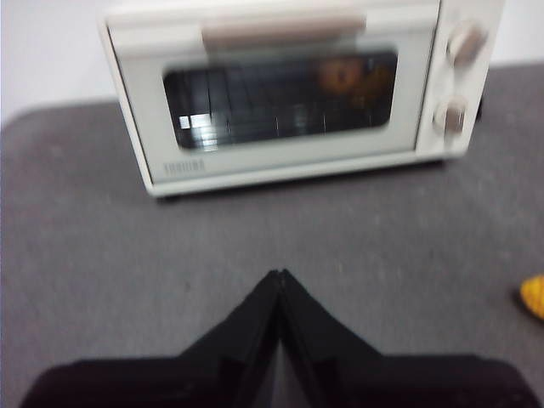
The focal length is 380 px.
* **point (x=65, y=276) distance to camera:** 35 centimeters
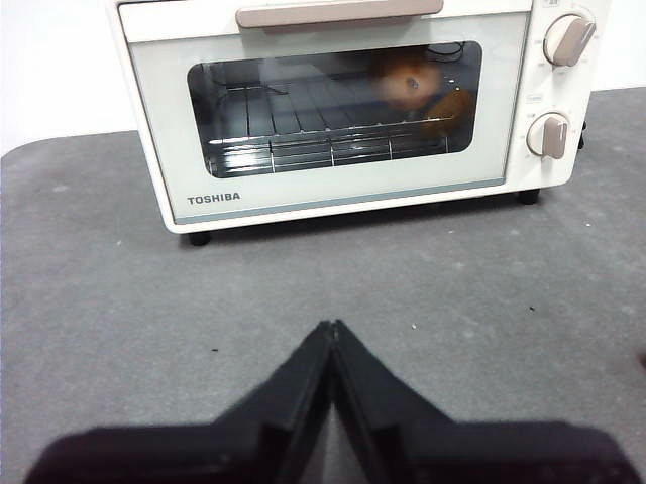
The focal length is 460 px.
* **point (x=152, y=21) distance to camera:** 30 centimeters
